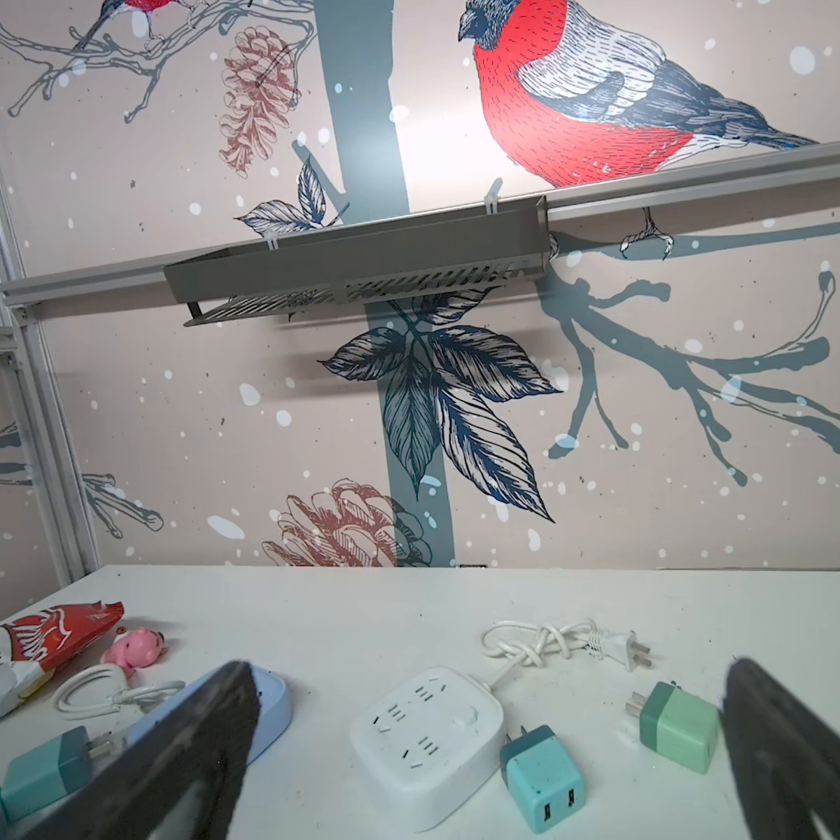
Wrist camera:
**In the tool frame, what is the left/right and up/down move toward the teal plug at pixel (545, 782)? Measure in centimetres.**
right 3.7, down 24.2

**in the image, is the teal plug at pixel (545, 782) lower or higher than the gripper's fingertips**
lower

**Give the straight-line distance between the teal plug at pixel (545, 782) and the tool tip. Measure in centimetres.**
26.6

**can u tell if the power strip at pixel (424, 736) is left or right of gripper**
left

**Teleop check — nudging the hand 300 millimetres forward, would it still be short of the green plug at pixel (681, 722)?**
no

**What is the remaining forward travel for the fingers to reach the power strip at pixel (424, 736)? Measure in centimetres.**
14.2

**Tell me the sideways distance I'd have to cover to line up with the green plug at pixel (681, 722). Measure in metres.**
right 0.136

